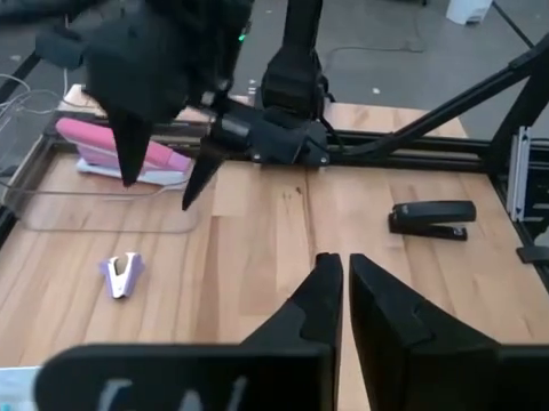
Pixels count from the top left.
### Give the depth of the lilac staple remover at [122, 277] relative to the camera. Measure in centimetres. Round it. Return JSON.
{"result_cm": 46}

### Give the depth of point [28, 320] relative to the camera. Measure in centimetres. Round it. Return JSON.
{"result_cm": 43}

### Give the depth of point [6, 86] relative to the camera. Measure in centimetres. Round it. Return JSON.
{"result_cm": 218}

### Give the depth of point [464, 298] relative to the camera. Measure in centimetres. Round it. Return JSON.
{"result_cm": 47}

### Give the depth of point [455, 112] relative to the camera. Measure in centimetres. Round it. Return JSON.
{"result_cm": 54}

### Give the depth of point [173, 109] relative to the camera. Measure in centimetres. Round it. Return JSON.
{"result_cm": 23}

